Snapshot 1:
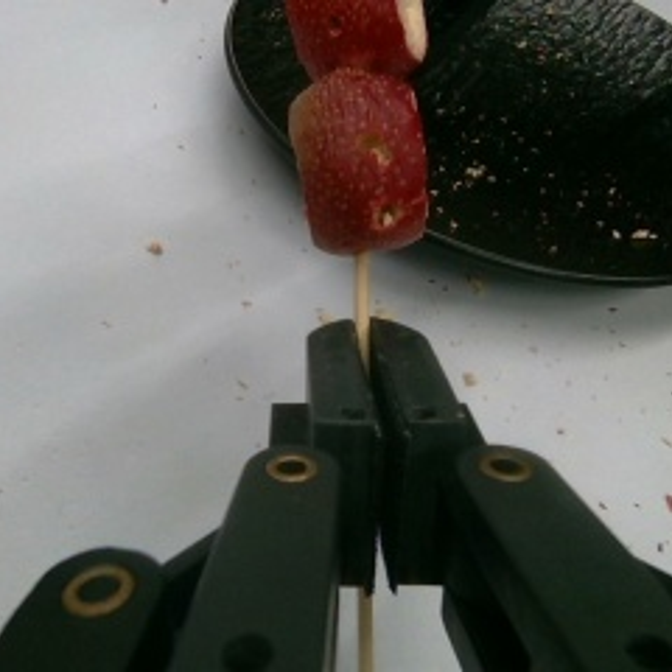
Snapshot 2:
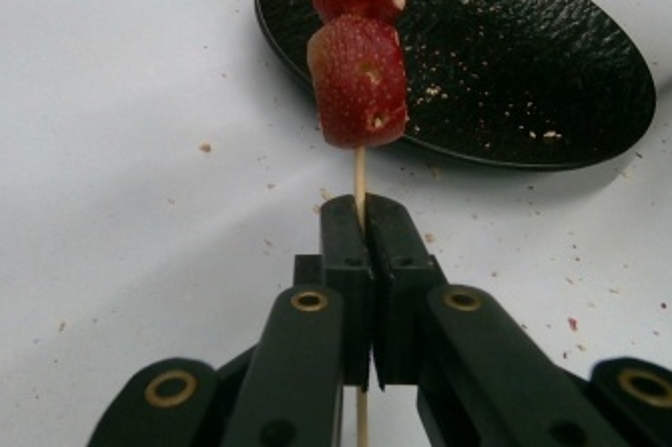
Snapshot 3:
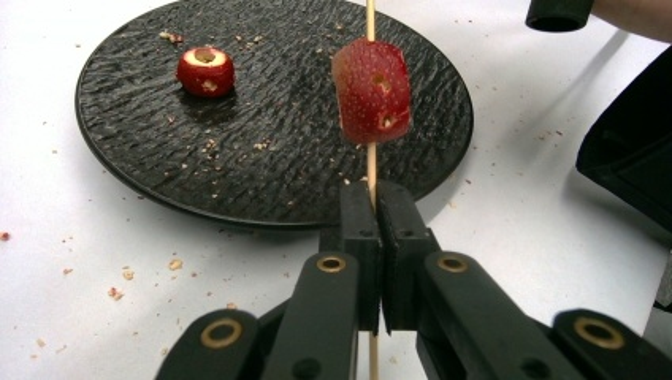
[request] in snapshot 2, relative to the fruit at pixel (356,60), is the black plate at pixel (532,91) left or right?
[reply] right
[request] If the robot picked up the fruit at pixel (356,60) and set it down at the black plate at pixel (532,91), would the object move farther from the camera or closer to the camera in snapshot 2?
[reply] farther
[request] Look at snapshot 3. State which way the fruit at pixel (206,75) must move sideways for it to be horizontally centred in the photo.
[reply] right
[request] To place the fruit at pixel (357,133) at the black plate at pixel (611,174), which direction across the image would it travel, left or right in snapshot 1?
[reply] right
